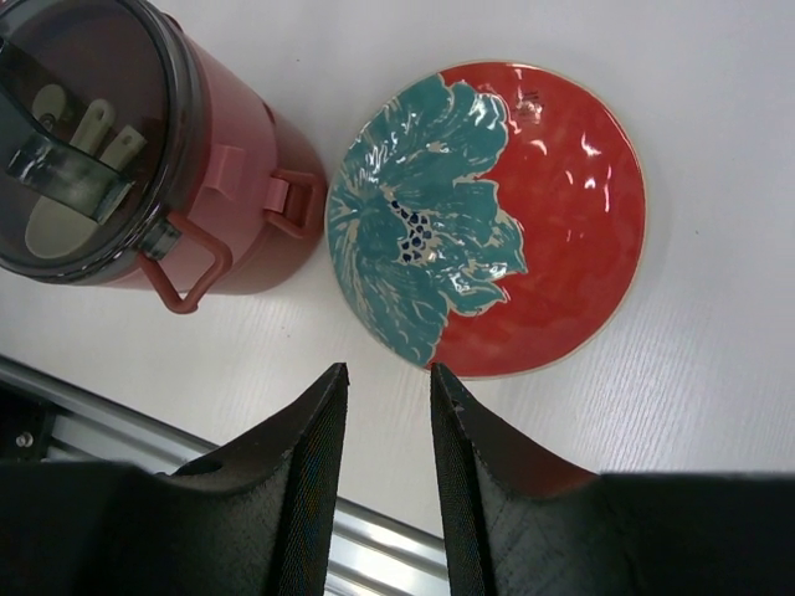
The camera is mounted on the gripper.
**Question:** How far is it, along the gripper's heading, from the fingertips to the dark lid in inches? Roughly is fine.
**Answer:** 6

**Question:** What distance is the round red ceramic plate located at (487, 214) from the camera at in inches? Roughly is fine.
**Answer:** 13

**Question:** Tell me the sideways offset of the dark lid relative to the end effector. In inches, please. Roughly is fine.
**Answer:** left: 6

**Question:** For the round red ceramic plate, what's the left/right correction for the gripper in inches? Roughly is fine.
**Answer:** right: 3

